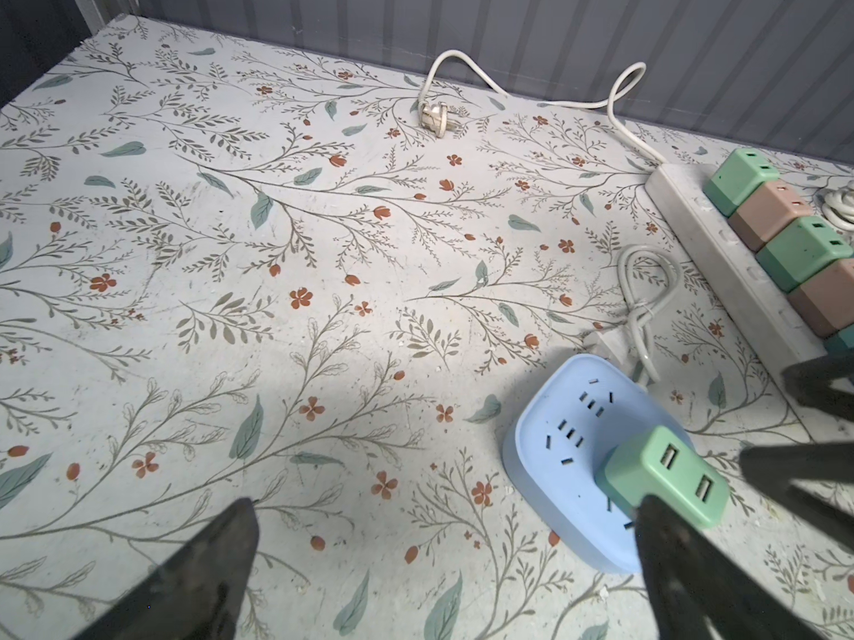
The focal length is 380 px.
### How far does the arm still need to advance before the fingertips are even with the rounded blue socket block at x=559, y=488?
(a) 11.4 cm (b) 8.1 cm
b

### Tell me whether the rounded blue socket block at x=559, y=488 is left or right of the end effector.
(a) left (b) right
b

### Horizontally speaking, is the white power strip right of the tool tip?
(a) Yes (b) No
a

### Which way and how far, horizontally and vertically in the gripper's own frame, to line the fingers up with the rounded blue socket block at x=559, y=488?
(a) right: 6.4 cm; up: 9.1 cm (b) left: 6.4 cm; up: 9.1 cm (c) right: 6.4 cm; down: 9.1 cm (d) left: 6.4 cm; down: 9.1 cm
c

